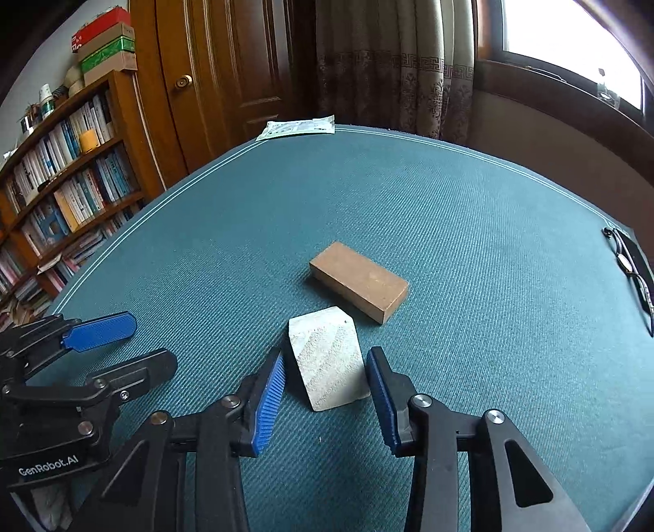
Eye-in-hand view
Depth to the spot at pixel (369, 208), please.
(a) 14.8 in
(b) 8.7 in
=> b
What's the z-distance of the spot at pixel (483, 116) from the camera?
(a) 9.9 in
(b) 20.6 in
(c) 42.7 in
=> b
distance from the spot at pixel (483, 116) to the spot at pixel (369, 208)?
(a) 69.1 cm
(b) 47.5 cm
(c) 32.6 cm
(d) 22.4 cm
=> a
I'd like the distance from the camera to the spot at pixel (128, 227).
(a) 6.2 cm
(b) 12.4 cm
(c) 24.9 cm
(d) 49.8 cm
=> c
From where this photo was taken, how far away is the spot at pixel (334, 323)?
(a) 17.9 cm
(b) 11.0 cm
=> b
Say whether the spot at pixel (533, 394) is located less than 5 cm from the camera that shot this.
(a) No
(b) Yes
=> a
